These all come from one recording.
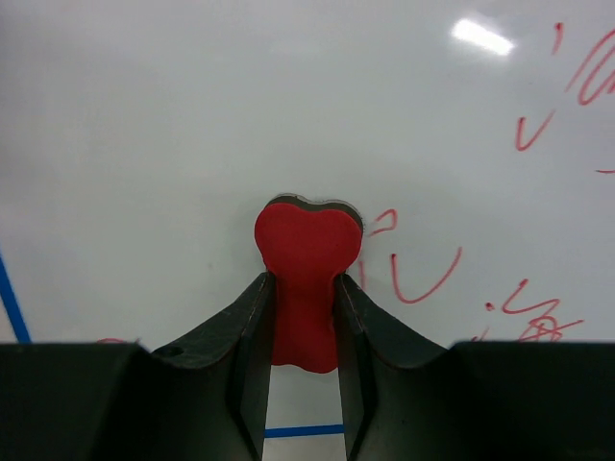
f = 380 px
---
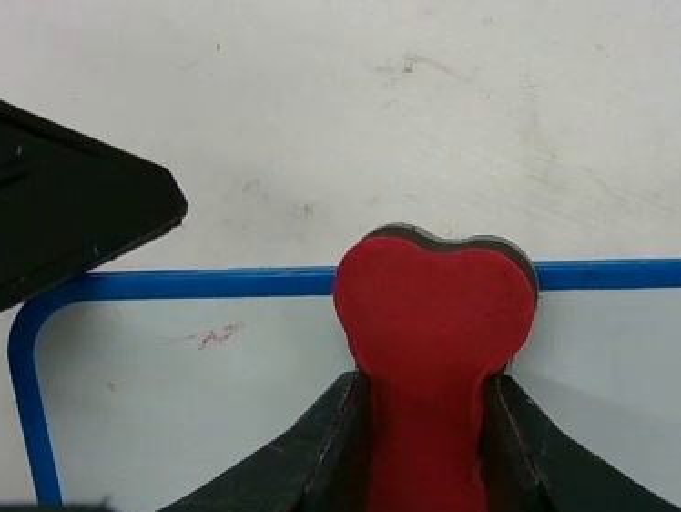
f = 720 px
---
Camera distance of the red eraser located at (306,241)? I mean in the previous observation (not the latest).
It's roughly 0.134 m from the lens.
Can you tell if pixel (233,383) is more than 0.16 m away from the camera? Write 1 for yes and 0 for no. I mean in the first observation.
0
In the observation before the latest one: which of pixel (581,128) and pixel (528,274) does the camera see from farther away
Pixel (528,274) is more distant.
